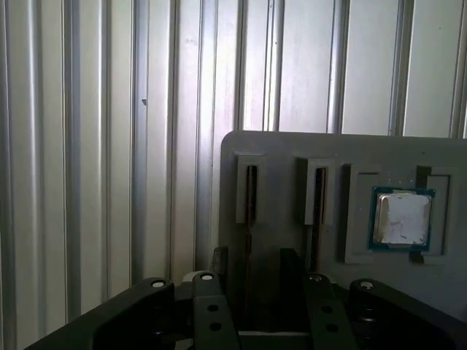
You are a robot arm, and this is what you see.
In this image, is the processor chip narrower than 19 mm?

No.

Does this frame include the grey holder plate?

Yes.

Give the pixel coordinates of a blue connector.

I can't answer that: there isn't a blue connector in the photo.

